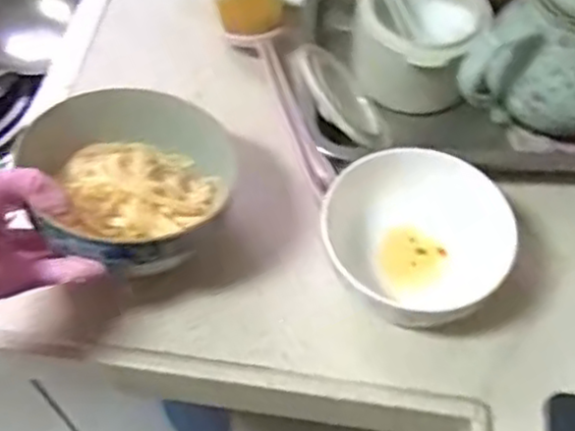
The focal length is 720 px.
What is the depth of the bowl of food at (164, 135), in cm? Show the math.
Edge pixels: (13, 162), (236, 162)
Real span ≈ 16.0 cm
Span in pixels = 236 - 13 = 223 px
Distance = focal length × real span / span in pixels = 720 × 16.0 / 223 = 51.7 cm
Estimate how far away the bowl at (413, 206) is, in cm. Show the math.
Edge pixels: (321, 238), (519, 238)
Real span ≈ 14.5 cm
Span in pixels = 519 - 321 = 198 px
Distance = focal length × real span / span in pixels = 720 × 14.5 / 198 = 52.7 cm
